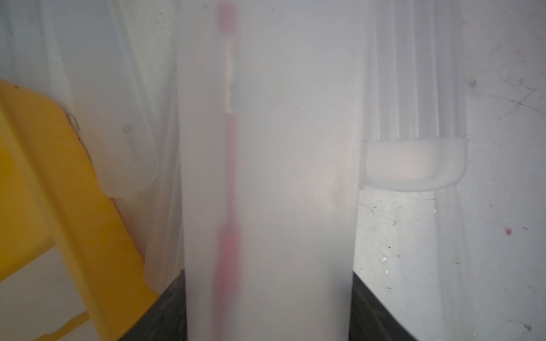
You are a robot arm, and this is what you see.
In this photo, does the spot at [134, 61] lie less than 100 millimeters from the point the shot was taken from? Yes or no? no
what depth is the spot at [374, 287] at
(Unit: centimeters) 17.1
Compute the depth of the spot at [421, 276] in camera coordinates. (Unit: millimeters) 165
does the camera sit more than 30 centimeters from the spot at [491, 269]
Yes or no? no
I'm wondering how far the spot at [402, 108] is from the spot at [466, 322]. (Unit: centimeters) 17.6
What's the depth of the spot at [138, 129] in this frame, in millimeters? 204
